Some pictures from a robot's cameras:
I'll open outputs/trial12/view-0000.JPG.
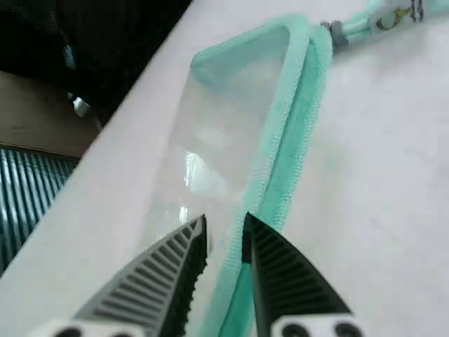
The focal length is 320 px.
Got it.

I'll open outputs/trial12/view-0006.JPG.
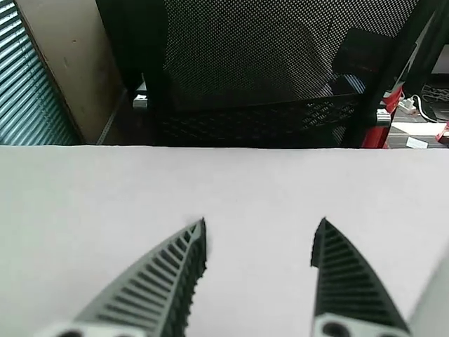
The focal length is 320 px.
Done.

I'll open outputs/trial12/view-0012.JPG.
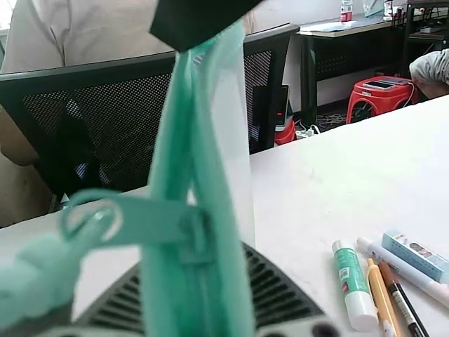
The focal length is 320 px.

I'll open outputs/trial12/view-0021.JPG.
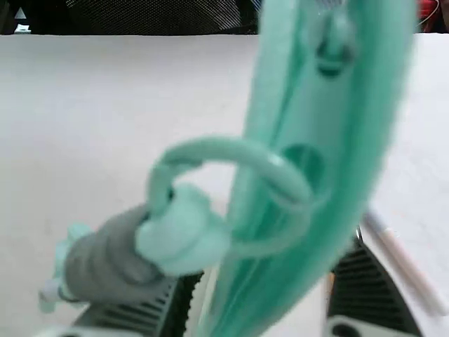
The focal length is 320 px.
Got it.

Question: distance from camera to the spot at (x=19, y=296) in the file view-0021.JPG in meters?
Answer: 0.215m

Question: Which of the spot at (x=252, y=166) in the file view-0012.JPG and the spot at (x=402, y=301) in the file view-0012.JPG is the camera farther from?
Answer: the spot at (x=252, y=166) in the file view-0012.JPG

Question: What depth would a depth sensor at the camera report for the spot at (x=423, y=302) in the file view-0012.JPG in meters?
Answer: 0.253m

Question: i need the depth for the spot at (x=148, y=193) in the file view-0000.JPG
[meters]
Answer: 0.309m

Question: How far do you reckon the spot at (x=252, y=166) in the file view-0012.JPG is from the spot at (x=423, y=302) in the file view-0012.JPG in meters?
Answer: 0.298m

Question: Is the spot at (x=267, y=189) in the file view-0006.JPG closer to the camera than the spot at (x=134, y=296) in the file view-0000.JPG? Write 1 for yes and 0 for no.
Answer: 0

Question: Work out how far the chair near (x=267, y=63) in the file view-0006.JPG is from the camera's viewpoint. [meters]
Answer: 0.538m

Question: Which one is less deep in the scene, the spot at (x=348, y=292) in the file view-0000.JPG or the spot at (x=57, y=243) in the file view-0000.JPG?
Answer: the spot at (x=348, y=292) in the file view-0000.JPG

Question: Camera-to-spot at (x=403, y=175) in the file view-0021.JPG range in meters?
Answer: 0.324m

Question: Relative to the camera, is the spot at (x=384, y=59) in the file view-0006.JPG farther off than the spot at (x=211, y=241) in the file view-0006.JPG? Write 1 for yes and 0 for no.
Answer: 1

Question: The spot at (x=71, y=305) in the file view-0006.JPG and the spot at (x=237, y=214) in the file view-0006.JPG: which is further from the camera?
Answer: the spot at (x=237, y=214) in the file view-0006.JPG

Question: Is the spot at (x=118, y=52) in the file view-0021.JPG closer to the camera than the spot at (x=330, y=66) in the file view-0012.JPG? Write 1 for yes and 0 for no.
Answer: 1

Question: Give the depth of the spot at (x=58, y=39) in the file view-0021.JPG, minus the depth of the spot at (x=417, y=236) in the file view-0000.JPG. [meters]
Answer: 0.244m

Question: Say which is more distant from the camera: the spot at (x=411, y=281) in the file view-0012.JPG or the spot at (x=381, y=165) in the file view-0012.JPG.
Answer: the spot at (x=381, y=165) in the file view-0012.JPG

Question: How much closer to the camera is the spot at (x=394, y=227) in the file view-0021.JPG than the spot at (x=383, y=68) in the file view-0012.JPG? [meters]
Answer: 1.978m

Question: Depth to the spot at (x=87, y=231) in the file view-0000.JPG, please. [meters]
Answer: 0.355m

